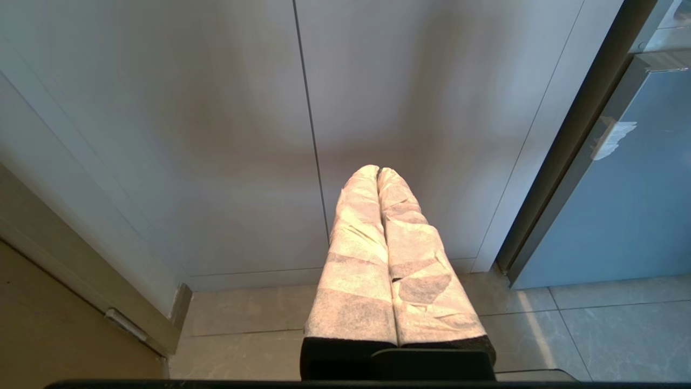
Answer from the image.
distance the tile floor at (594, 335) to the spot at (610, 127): 0.717 m
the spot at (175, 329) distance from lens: 1.040 m
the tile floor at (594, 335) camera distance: 1.053 m
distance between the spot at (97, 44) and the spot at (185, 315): 0.828 m
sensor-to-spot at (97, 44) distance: 0.549 m
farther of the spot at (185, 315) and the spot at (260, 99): The spot at (185, 315)
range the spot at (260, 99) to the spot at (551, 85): 0.551 m
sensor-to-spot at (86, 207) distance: 0.709 m
